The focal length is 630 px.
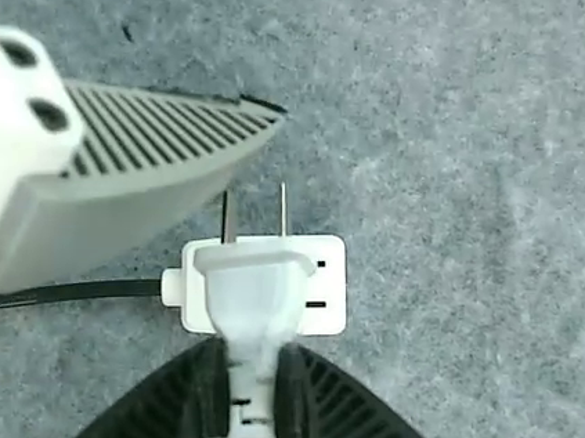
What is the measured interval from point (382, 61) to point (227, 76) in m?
0.06

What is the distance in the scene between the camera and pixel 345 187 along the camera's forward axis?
0.735 ft

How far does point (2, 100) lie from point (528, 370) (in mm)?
179

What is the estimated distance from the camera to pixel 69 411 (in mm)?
211

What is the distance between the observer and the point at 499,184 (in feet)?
0.72

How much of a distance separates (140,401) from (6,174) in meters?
0.04

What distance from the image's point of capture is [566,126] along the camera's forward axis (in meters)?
0.22

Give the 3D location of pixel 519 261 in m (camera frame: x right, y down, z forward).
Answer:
(0.077, 0.015, 0.212)

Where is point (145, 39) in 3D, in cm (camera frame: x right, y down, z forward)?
(-5.3, -6.5, 23.4)

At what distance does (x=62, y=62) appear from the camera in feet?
0.76

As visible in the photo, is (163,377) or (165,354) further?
(165,354)

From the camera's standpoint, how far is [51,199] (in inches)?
3.37

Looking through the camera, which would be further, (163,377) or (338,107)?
(338,107)

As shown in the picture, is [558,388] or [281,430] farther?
[558,388]

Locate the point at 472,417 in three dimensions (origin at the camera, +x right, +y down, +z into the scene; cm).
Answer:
(5.9, 6.5, 20.2)

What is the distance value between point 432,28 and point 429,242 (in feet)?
0.26

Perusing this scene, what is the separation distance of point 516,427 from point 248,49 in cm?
16.1

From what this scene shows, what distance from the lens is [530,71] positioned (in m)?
0.23

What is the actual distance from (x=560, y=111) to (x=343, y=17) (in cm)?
8.5

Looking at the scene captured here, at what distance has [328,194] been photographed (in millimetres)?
224

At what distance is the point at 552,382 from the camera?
0.20 m
